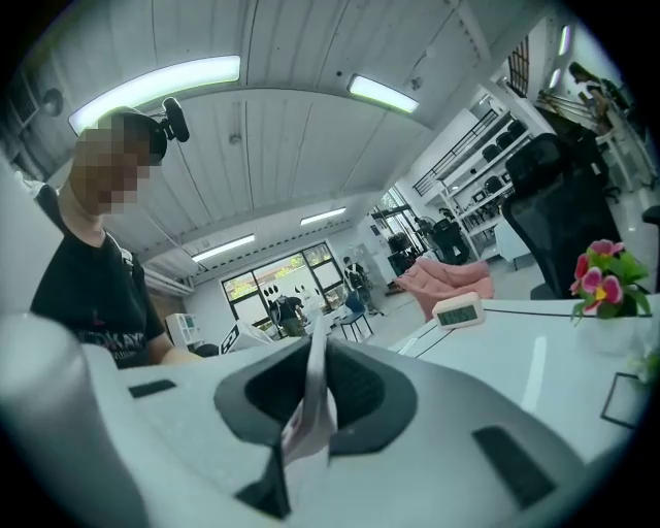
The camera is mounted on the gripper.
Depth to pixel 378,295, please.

4.31 m

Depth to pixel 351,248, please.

4.57 m

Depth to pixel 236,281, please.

3.91 m

